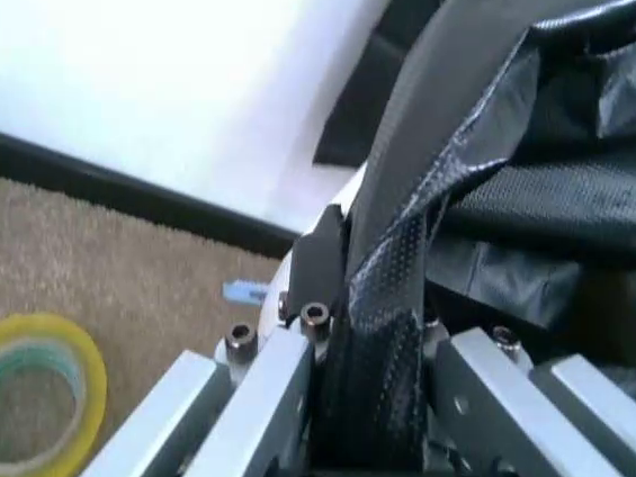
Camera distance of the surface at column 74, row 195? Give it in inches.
16.9 in.
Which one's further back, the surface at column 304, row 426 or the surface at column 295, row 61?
The surface at column 295, row 61.
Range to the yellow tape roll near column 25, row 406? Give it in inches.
13.1 in.
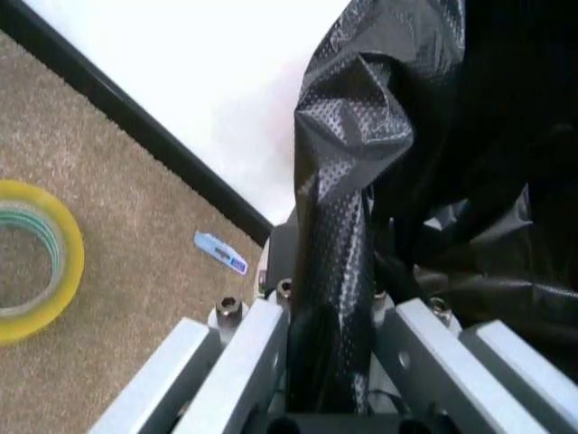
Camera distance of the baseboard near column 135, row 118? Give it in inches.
16.3 in.
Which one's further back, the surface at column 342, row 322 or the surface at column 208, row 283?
The surface at column 208, row 283.
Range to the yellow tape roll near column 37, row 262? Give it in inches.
12.7 in.
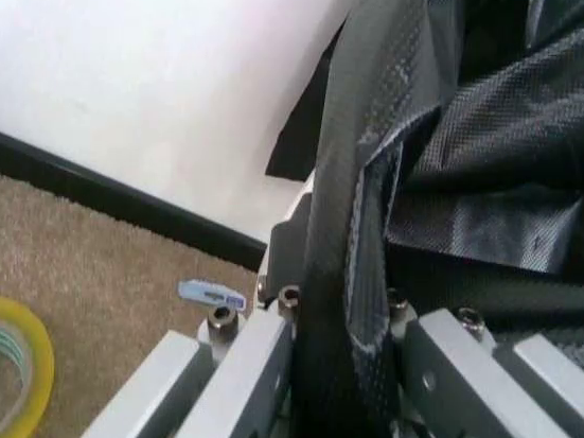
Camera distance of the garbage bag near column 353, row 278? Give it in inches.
3.4 in.
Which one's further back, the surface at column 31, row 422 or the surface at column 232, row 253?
The surface at column 232, row 253.
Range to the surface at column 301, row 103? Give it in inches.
12.9 in.
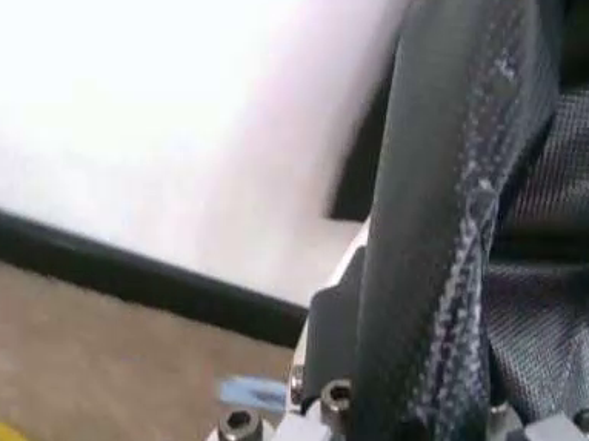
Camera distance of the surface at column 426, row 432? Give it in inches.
3.1 in.
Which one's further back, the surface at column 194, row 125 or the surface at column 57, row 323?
The surface at column 57, row 323.
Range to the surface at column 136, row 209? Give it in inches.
17.9 in.
